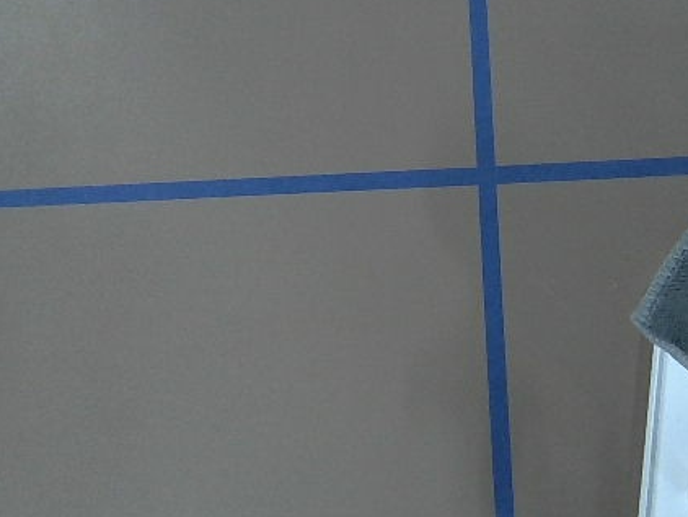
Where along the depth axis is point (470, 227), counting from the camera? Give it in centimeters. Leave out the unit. 41.3
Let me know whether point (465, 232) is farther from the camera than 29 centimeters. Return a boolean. True
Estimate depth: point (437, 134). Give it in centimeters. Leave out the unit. 41.8
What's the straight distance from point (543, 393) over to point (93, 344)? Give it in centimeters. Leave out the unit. 25.0
